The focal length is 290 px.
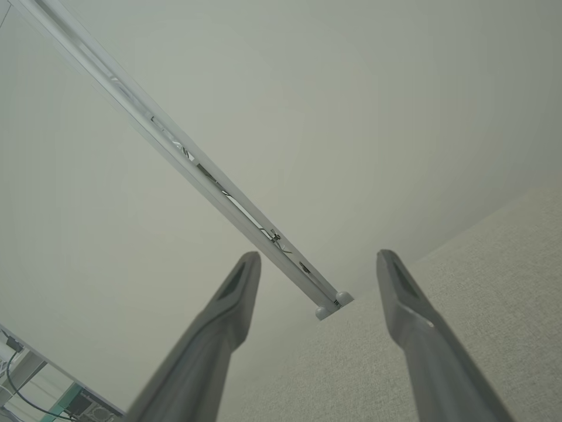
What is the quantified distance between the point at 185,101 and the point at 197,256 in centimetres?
38.5

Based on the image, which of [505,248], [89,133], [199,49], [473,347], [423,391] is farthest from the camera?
[89,133]

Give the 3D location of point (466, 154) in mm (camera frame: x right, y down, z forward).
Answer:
(399, -124, 589)

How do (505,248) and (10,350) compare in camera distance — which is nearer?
(505,248)

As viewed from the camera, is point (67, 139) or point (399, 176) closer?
point (399, 176)

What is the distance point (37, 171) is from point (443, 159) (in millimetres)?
994

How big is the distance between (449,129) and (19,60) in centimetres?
96.5

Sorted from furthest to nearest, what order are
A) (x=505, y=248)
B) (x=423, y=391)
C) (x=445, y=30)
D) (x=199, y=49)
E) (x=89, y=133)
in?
(x=89, y=133)
(x=199, y=49)
(x=445, y=30)
(x=505, y=248)
(x=423, y=391)

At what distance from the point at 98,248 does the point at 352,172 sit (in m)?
0.73

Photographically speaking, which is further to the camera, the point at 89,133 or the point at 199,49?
the point at 89,133

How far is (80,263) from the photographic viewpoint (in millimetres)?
888

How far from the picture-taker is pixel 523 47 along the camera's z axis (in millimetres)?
501

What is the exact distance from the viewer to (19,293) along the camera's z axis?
981 millimetres

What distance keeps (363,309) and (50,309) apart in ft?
3.44

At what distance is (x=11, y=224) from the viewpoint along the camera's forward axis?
2.898 feet

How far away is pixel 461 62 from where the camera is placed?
1.756ft

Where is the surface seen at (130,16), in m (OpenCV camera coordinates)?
(-0.305, -0.394, 0.643)

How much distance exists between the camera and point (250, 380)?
502mm

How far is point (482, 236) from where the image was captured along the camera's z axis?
1.164 feet

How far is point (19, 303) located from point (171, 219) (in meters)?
0.68

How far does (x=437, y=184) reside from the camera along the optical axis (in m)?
0.62

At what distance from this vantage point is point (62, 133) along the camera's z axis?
29.81 inches

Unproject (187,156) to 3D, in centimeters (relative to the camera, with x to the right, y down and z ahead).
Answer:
(-22.1, -12.8, 73.2)
